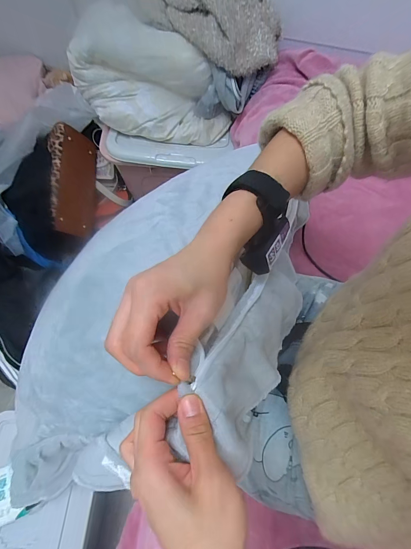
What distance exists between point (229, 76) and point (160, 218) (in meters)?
0.667

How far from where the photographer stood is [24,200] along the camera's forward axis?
2.873ft

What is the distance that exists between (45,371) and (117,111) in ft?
2.619

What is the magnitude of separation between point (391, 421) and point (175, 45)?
3.070 feet

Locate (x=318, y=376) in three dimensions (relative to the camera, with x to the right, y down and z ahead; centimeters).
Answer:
(12.9, 11.6, 30.2)

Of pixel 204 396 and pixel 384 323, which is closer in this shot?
pixel 204 396

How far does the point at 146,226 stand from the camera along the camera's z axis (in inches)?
14.04

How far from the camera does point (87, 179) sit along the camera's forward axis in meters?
0.999

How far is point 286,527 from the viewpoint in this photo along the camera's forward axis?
1.301 ft

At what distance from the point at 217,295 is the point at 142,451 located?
0.119 metres

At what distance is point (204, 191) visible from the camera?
0.411m

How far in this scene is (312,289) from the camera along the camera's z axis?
460 mm

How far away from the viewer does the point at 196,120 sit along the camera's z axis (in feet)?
2.958

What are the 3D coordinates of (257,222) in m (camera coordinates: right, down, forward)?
(0.049, -0.047, 0.257)

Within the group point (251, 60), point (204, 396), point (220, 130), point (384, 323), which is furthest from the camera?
point (220, 130)

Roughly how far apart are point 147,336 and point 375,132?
0.276 m

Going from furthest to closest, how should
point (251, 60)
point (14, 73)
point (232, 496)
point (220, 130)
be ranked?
point (14, 73)
point (220, 130)
point (251, 60)
point (232, 496)

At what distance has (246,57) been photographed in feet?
2.597

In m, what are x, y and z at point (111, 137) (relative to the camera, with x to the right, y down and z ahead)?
(-0.297, -0.434, 0.938)

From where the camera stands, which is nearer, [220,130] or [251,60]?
[251,60]

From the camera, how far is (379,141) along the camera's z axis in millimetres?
265

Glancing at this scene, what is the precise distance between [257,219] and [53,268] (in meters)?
0.874

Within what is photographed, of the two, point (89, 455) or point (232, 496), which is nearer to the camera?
point (232, 496)
